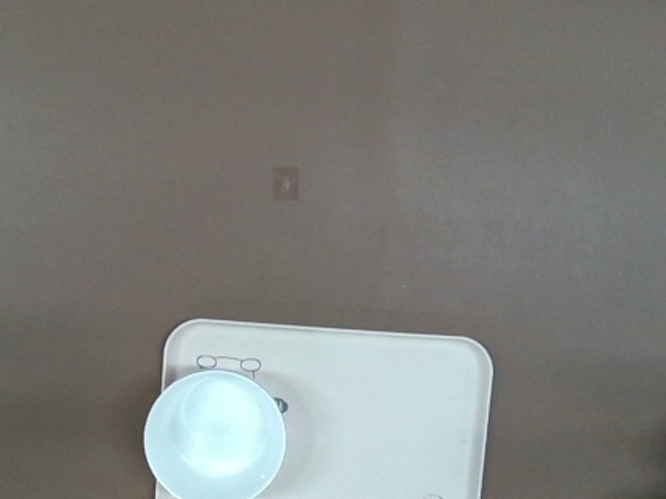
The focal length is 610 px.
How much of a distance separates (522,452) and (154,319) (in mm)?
373

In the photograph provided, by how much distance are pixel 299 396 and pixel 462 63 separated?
34.2cm

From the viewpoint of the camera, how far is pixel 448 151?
0.583m

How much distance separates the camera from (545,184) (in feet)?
1.955

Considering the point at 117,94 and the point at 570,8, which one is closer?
the point at 117,94

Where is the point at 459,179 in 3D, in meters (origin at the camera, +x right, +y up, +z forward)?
(0.115, 0.064, 0.585)

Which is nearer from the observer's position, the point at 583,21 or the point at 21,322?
the point at 21,322

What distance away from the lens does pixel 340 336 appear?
1.860ft

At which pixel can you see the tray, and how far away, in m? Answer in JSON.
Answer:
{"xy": [393, 429], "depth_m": 0.573}

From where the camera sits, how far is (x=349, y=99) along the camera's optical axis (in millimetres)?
571

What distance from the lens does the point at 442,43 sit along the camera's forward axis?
58.3cm

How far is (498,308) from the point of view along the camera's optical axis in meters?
0.589

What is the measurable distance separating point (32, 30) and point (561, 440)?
62.3 cm

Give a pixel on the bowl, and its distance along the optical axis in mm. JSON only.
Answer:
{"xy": [215, 438], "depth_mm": 534}

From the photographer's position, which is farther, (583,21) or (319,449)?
(583,21)

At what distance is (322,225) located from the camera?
0.567m

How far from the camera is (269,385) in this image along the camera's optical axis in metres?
0.557

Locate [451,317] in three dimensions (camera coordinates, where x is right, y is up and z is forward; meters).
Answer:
(0.110, -0.065, 0.583)

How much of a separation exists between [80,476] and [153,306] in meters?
0.174
